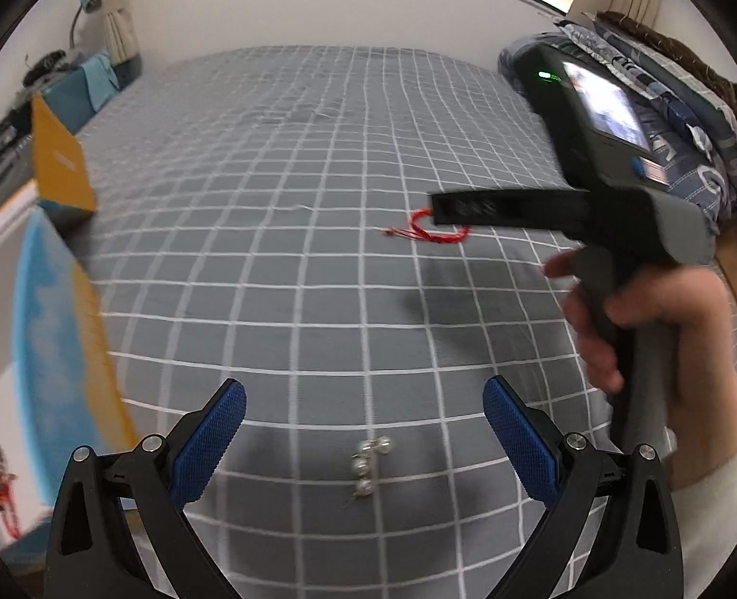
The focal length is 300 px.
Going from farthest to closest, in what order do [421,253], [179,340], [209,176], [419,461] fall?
[209,176], [421,253], [179,340], [419,461]

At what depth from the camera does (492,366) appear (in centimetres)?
21.0

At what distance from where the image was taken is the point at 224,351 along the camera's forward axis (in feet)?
0.635

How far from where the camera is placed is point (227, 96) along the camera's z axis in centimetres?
53.8

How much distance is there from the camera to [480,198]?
136 millimetres

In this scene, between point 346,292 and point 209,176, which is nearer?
point 346,292

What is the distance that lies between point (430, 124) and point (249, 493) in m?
0.629

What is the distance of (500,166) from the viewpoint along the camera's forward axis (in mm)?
432

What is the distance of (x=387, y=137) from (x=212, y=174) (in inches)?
11.06

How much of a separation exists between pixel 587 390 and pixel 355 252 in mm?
251

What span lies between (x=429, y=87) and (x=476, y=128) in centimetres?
24.5

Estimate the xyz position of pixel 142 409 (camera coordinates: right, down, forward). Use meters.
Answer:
(-0.166, 0.081, 0.159)

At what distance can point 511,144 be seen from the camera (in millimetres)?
512

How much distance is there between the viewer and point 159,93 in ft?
1.810

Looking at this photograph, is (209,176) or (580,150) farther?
(209,176)

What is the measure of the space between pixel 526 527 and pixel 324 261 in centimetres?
27.0

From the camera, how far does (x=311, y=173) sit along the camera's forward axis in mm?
345

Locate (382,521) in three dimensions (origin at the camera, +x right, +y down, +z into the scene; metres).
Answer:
(0.009, 0.134, 0.142)

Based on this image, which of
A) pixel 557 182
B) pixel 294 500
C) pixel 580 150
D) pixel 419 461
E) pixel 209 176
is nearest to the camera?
pixel 580 150

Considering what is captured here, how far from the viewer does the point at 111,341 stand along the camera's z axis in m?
0.180

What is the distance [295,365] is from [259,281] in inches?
3.23

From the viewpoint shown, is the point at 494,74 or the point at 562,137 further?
the point at 494,74

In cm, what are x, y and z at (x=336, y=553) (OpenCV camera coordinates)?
(-1.8, 15.1, 12.6)
